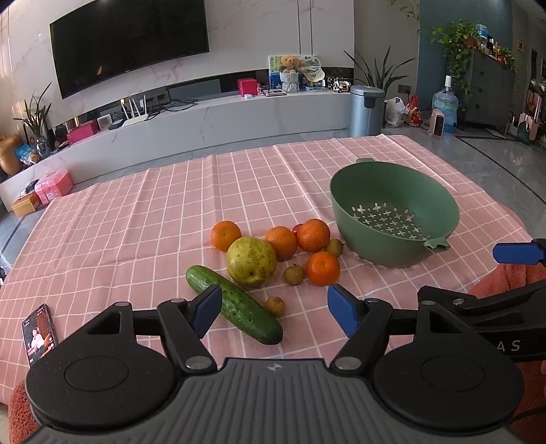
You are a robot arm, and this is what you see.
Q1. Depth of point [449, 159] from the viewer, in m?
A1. approx. 1.485 m

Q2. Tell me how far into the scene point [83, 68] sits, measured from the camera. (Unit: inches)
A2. approx. 46.5 in

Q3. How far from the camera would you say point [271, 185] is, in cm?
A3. approx. 50.4 cm

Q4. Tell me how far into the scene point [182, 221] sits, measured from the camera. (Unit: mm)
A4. approx. 430 mm

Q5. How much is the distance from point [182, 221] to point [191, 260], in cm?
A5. approx. 10.1 cm

